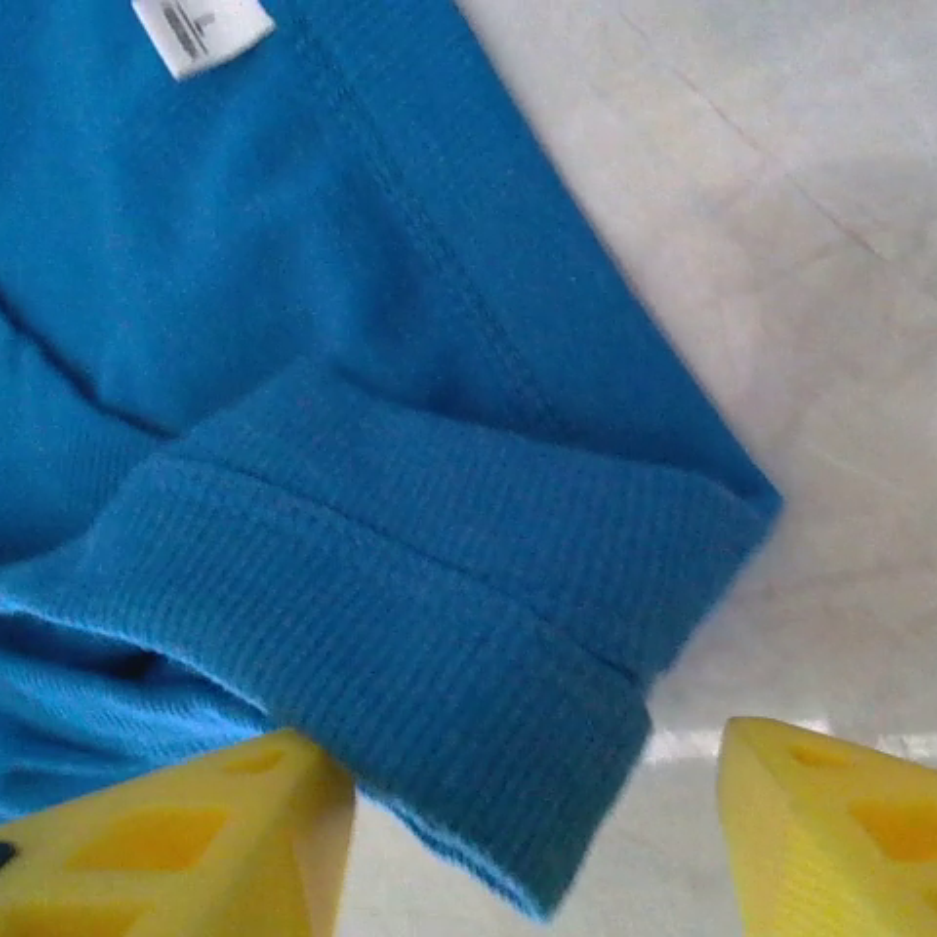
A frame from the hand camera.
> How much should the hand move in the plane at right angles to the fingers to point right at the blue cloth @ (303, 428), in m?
left: 0.031 and up: 0.033
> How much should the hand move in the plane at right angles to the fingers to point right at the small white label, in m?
left: 0.050 and up: 0.081
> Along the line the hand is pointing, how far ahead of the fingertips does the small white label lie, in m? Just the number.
0.062
